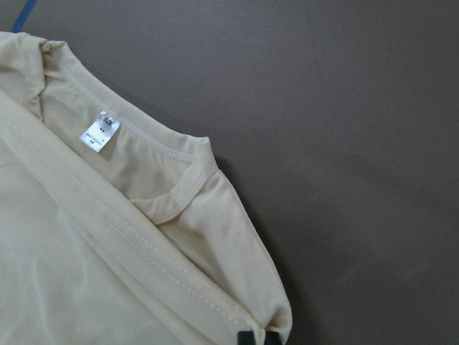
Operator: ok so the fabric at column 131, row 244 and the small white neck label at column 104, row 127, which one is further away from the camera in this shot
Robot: small white neck label
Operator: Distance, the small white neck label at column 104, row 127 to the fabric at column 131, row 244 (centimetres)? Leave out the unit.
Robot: 8.7
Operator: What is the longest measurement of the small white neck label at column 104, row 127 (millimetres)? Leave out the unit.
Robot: 26
